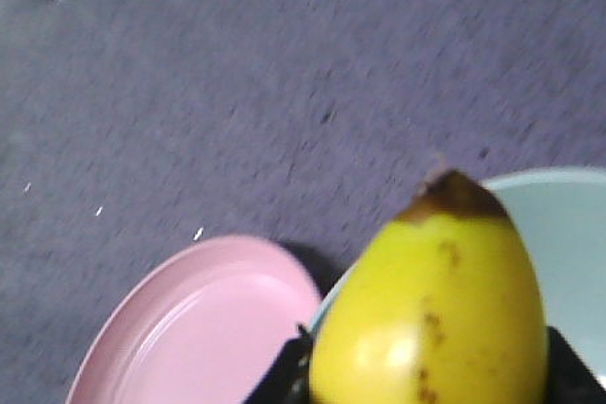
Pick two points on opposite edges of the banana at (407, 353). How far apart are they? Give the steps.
Real size ≈ 3.4 cm
Edge pixels: (313, 352), (547, 355)
Apparent size = √((547 − 313)² + (355 − 352)²) = 234 px
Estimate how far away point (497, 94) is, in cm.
38.6
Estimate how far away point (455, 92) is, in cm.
40.3
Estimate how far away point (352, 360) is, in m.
0.09
